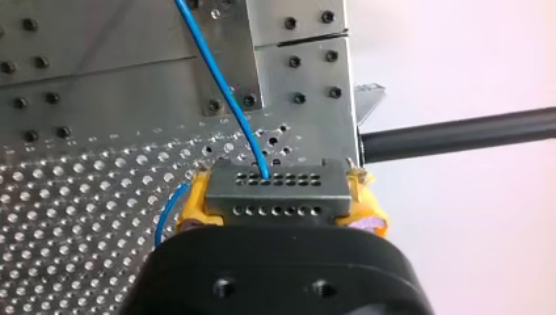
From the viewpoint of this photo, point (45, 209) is 40.2 cm away.
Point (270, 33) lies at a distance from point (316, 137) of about 10.1 cm.
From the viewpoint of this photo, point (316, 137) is 36.8 cm away.
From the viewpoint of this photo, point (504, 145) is 40.9 cm away.
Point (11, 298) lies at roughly 43.5 cm from the camera.
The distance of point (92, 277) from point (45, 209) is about 8.7 cm.
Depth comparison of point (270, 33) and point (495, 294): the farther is point (495, 294).
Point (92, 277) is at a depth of 42.4 cm.
